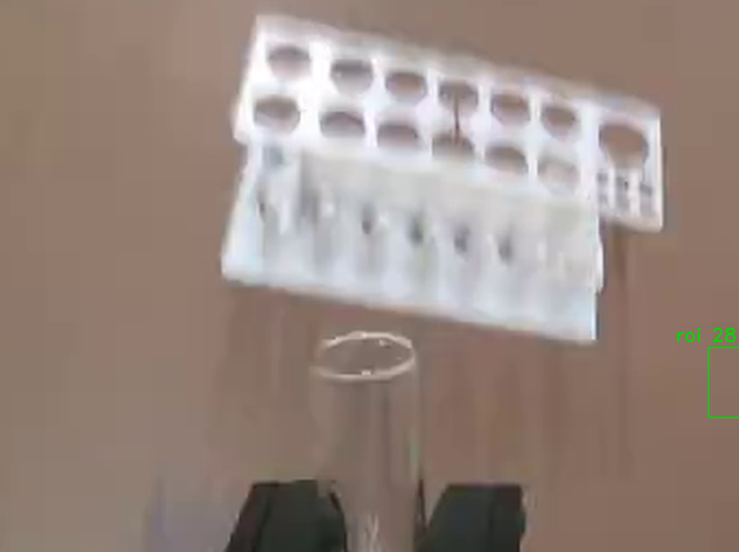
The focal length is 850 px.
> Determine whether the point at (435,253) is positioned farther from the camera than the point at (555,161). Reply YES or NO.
YES
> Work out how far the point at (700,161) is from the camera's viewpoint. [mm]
Around 576 mm
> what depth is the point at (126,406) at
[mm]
Around 440 mm
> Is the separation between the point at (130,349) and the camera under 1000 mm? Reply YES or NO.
YES
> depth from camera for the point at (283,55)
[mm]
Around 437 mm
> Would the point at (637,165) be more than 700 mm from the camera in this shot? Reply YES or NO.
NO
